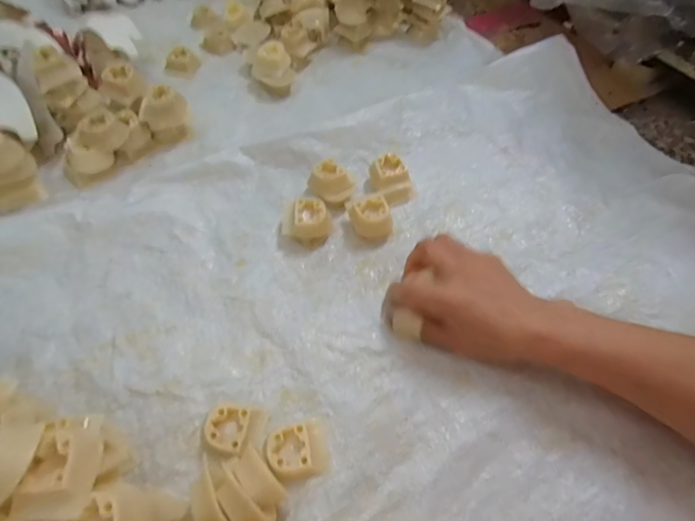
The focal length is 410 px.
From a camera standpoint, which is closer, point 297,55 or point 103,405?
point 103,405

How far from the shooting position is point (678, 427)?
10.79 inches

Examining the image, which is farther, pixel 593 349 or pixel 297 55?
pixel 297 55

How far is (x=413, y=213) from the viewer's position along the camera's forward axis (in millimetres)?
429

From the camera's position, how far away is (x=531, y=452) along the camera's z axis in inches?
11.77

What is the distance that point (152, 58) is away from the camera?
0.56 m

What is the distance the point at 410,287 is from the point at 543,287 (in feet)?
0.44

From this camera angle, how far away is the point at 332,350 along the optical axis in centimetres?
33.7

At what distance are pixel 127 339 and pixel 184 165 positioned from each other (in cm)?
19.2

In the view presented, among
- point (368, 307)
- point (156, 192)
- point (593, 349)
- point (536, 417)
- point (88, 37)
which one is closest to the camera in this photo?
point (593, 349)

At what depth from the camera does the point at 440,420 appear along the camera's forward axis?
31.2cm

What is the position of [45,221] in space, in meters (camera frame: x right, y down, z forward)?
(-0.282, -0.037, 0.382)

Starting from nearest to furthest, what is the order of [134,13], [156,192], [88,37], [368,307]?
[368,307], [156,192], [88,37], [134,13]

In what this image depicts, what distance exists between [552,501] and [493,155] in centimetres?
34.3

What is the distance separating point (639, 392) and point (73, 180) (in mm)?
542

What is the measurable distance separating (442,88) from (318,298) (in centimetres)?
32.9

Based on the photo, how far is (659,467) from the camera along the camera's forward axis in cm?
29.3

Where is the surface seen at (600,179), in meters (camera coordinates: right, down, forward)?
(0.281, -0.090, 0.455)

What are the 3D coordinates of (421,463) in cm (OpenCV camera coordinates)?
(5.4, 14.7, 29.7)

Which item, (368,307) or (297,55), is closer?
(368,307)

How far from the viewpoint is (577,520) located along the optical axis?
10.90 inches

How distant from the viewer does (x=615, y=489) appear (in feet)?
0.94

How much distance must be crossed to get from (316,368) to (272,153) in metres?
0.24
